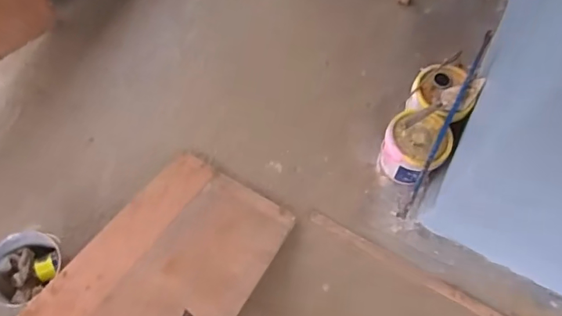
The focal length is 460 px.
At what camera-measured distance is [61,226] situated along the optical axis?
1.484m

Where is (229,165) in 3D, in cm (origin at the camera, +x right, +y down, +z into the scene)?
(-17.8, 2.5, 159.3)

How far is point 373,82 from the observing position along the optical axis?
1.693 metres

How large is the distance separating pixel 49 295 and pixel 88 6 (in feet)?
3.907

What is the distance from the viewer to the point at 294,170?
157.7cm

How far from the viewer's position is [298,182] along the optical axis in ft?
5.082

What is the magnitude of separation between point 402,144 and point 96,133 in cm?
105.6

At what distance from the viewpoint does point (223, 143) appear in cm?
165.8

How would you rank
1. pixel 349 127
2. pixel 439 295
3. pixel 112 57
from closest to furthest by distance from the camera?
1. pixel 439 295
2. pixel 349 127
3. pixel 112 57

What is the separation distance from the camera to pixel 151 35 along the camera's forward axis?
1846mm

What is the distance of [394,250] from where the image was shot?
151.7cm

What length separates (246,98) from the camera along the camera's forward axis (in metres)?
1.771

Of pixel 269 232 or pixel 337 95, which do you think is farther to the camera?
pixel 337 95

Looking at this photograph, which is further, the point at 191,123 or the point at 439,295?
the point at 191,123

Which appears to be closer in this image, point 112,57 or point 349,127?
point 349,127

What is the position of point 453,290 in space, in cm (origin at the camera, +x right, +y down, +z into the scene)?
(52.9, 40.6, 140.5)

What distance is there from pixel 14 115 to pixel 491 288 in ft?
5.753

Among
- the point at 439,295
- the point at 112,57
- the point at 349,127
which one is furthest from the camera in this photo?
the point at 112,57

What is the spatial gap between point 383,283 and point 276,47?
39.24 inches

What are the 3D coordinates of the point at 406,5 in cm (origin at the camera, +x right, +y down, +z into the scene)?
(50.9, -62.0, 186.5)

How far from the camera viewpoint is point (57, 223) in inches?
58.37

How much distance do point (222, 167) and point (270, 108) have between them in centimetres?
31.6

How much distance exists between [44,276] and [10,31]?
3.040ft
